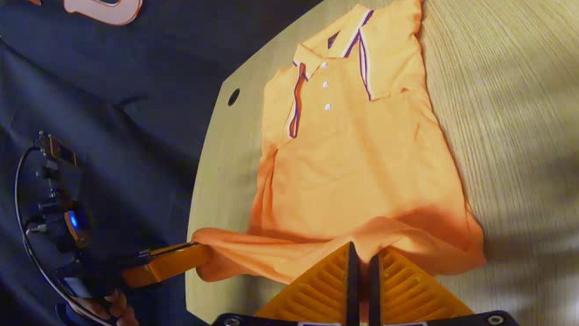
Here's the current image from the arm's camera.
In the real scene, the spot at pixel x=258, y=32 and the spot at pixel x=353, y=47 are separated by 15.6 inches, point to point.
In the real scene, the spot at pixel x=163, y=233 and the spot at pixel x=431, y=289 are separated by 43.6 inches, point to point.
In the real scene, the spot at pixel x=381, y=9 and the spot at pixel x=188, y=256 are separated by 17.2 inches, point to point.
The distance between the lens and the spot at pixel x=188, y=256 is 11.1 inches.
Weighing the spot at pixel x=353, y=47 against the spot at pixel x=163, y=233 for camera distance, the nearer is the spot at pixel x=353, y=47.
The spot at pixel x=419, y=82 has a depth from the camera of 9.3 inches.
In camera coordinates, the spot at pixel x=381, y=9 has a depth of 12.8 inches.
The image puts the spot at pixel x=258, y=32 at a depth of 25.4 inches.
